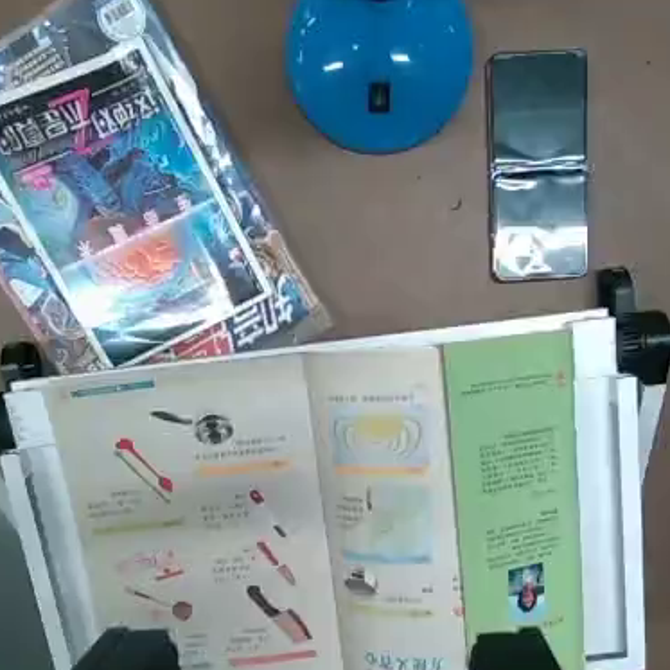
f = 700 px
What width must the gripper clear to close on the black phone? No need to be exact. Don't use digits. Eight centimetres
What's the span of the black phone along its longest direction? No need to be exact. Don't use digits. Seventeen centimetres
Which one is closer to the lens, the black phone or the book, in this image? The book
